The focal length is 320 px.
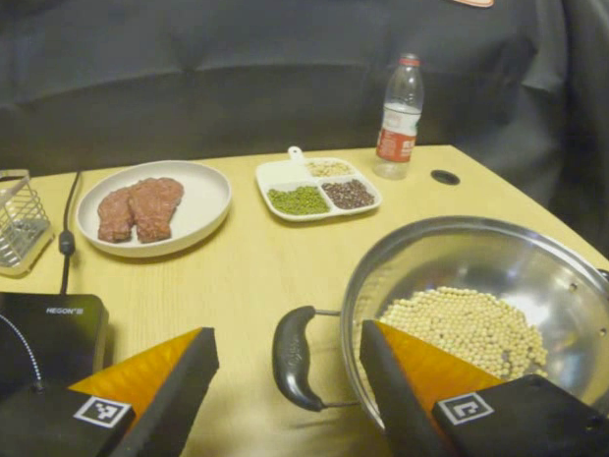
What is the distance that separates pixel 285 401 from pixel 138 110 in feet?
1.75

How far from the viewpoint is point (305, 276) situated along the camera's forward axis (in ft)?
1.08

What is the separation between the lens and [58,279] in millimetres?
273

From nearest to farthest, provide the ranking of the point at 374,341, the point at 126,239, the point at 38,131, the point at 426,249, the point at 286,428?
the point at 374,341 → the point at 286,428 → the point at 426,249 → the point at 126,239 → the point at 38,131

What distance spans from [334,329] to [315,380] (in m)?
0.06

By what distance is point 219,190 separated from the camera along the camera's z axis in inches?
17.01

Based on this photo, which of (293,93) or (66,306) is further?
(293,93)

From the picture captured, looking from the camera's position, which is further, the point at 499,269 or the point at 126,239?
the point at 126,239

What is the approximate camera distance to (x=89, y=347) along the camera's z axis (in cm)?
17.1

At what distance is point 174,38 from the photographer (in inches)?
15.56

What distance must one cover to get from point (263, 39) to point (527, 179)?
795mm

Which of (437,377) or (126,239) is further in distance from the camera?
(126,239)

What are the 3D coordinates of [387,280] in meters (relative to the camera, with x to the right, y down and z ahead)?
(0.074, 0.053, 0.269)

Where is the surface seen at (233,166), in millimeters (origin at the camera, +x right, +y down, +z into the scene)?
(-126, -123, 535)

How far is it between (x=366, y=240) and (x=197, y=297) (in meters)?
0.21

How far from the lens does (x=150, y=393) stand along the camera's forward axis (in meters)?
0.09

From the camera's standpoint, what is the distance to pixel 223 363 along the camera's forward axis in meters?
0.23

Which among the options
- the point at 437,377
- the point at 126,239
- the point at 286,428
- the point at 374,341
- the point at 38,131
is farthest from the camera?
the point at 38,131

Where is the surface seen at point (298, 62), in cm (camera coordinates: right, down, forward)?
(-0.7, -33.4, 48.8)

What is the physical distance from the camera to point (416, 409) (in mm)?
79

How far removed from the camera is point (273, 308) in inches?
11.46

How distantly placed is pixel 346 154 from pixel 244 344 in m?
0.47

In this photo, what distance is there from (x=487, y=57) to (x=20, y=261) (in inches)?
38.70
